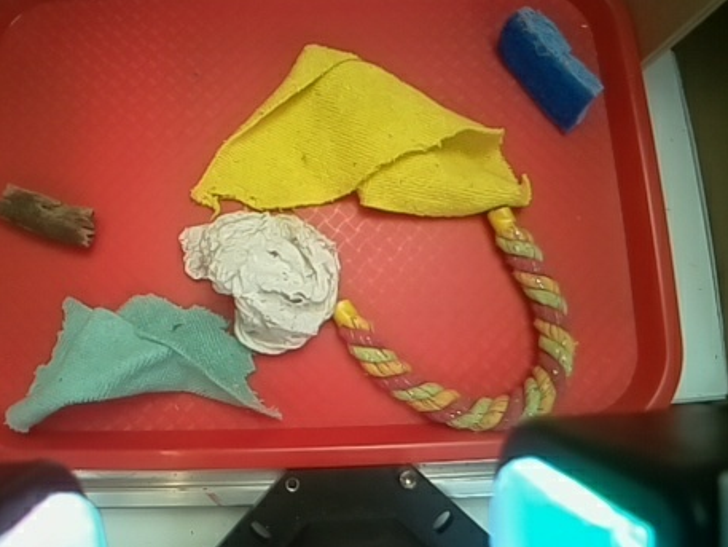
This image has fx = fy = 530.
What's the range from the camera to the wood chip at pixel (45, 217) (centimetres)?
approximately 26.3 cm
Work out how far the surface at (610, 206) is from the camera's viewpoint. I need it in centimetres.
approximately 31.0 cm
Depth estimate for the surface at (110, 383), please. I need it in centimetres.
approximately 23.9 cm
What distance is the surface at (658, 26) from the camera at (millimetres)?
approximately 308 mm
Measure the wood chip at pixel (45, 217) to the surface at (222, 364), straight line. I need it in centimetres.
approximately 12.4 cm
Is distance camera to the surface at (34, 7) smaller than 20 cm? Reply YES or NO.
NO
